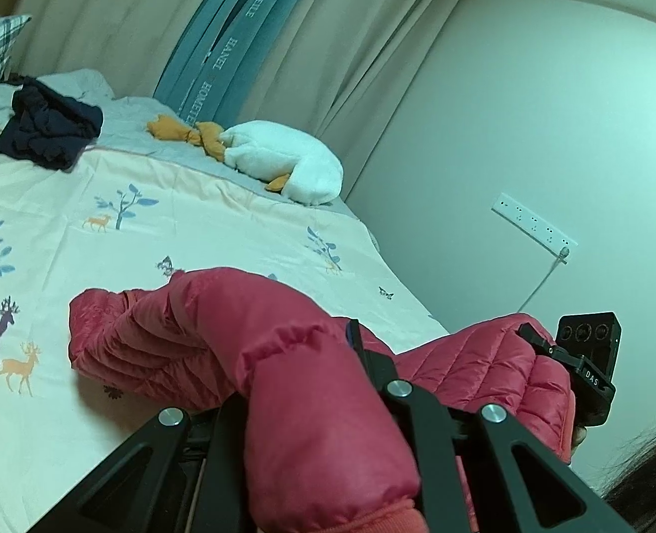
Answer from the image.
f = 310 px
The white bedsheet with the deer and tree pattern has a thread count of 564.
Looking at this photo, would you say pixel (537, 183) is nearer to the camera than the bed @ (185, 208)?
no

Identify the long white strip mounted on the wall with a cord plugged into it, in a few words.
a power outlet strip

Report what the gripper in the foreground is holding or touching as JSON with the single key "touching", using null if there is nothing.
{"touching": "red quilted puffer garment"}

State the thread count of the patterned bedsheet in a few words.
564 thread count

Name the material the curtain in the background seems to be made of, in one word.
fabric

